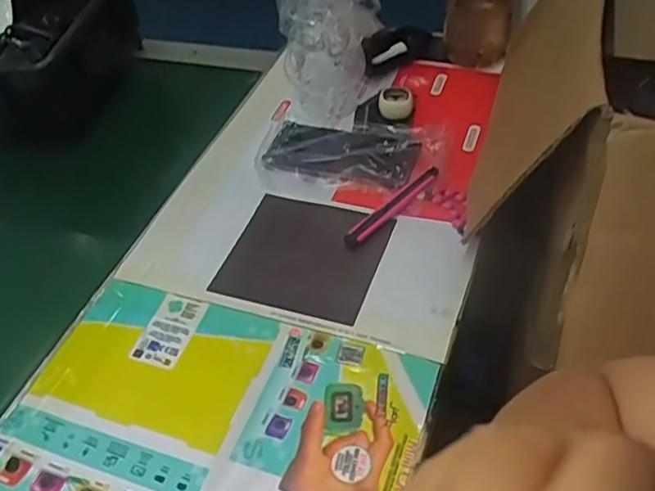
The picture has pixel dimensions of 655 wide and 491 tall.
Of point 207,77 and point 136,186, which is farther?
point 207,77

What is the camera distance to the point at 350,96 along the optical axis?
0.770 metres

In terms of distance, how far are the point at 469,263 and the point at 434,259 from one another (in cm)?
3.6

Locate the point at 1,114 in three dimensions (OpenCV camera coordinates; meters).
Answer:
(-0.381, -0.154, 0.750)

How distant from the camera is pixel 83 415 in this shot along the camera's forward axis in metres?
0.526

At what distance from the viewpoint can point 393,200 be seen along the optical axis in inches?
25.27

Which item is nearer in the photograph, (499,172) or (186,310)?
(186,310)

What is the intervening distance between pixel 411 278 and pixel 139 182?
410mm

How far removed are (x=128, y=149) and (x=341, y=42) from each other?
322mm

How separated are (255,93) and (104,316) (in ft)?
1.031

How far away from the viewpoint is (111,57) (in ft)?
2.854

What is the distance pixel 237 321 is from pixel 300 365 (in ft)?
0.252

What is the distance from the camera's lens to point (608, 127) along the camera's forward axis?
45.5 cm

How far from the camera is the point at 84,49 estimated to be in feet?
2.583

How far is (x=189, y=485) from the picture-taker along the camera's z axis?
1.573 ft

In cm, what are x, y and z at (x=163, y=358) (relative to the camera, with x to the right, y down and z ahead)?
(-14.3, 9.9, 56.1)

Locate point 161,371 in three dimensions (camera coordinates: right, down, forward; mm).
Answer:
(-143, 108, 553)

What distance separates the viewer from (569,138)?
1.559 ft

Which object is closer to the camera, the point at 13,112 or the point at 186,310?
the point at 186,310

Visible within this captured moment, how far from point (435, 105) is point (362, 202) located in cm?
17.6

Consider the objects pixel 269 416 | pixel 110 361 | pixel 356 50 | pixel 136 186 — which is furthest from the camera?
pixel 136 186

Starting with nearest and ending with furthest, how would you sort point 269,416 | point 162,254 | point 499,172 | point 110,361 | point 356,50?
point 269,416
point 110,361
point 162,254
point 356,50
point 499,172

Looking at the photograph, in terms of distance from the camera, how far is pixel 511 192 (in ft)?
1.753
